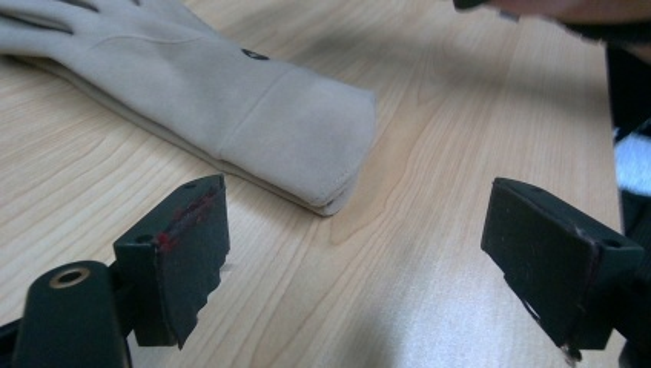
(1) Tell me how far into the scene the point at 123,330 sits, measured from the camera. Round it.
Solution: About 6 centimetres from the camera.
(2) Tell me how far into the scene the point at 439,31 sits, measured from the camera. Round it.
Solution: About 30 centimetres from the camera.
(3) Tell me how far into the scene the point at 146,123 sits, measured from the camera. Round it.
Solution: About 18 centimetres from the camera.
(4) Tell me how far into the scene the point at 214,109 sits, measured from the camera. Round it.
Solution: About 16 centimetres from the camera.
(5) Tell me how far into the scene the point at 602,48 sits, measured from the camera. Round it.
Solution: About 32 centimetres from the camera.
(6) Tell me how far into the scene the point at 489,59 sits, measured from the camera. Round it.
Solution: About 28 centimetres from the camera.
